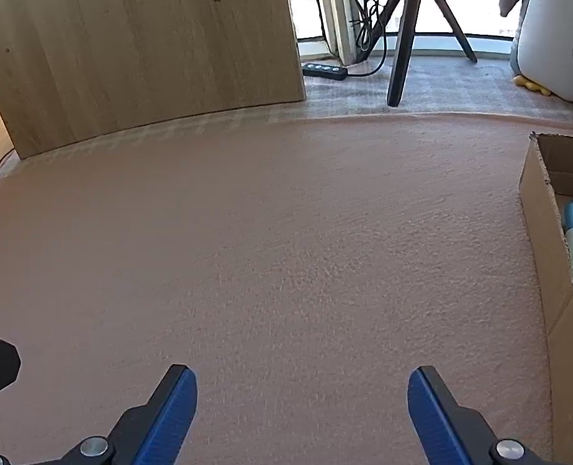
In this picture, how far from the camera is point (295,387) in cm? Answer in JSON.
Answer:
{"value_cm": 23.3}
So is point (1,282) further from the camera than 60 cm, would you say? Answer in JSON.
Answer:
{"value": false}
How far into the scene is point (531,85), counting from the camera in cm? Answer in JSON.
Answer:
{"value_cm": 41.2}
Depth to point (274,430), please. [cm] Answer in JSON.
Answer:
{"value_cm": 21.7}
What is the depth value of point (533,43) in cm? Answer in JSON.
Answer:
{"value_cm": 37.3}
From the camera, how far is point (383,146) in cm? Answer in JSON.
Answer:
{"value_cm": 37.6}
